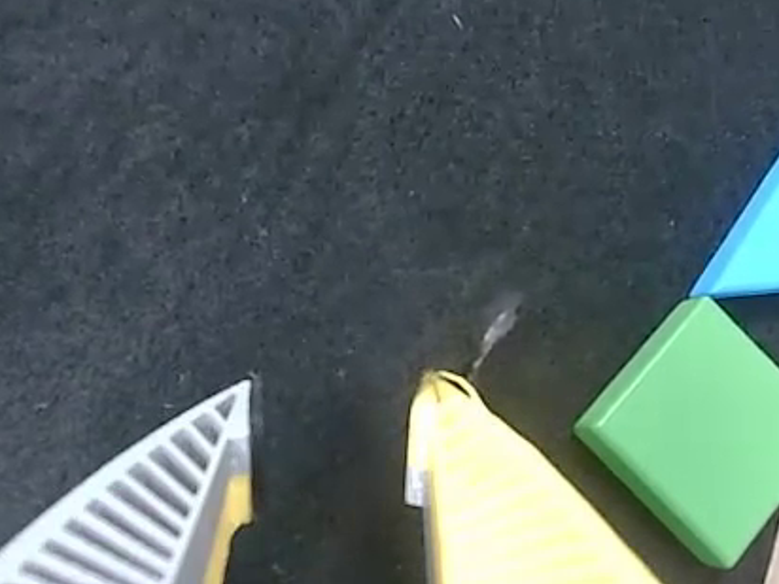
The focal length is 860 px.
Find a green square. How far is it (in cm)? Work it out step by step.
Location: (700, 426)
Edge pixels: (643, 500), (774, 364)
Size in the image = sqrt((774 - 643)^2 + (500 - 364)^2) = 189 px
True size: about 3.5 cm
Depth = focal length * true size / size in the image = 860 * 3.5 / 189 = 15.9 cm
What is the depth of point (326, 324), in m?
0.15
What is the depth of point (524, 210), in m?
0.16
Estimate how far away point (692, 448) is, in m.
0.15
